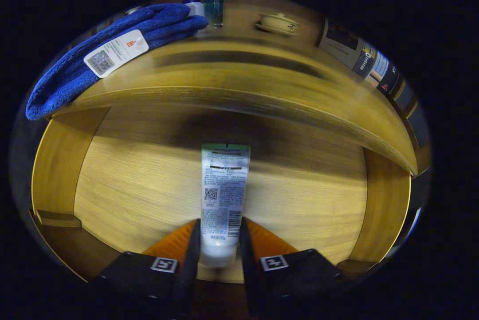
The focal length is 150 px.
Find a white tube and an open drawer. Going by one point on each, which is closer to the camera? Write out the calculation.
White tube: at (223, 195), depth ≈ 12.3 cm
Open drawer: at (128, 195), depth ≈ 15.6 cm
Compare the depths: 12.3 < 15.6
Closer: white tube
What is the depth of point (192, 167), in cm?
16.6
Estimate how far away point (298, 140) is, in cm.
17.6
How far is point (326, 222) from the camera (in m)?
0.147
